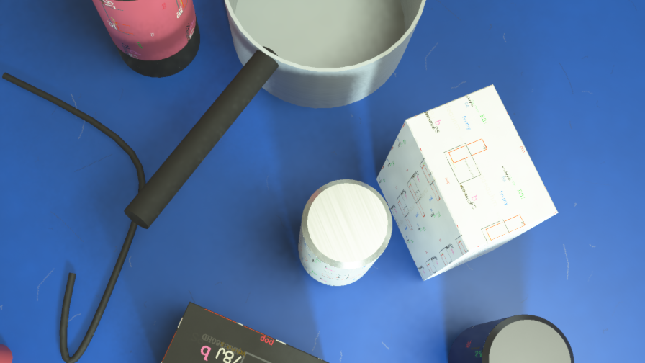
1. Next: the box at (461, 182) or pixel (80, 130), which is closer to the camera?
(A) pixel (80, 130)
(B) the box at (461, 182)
B
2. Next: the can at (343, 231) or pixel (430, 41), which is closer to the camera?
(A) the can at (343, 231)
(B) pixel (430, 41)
A
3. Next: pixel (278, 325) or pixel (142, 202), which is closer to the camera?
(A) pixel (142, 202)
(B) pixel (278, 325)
A
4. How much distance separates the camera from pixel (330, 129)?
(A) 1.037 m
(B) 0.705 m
B
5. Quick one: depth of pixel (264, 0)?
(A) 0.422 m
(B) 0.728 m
B
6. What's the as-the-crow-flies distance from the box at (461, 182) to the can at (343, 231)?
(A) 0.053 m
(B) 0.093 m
B
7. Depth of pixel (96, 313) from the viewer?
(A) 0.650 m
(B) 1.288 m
A
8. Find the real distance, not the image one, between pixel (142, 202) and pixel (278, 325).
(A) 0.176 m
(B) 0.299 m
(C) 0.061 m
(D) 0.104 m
A
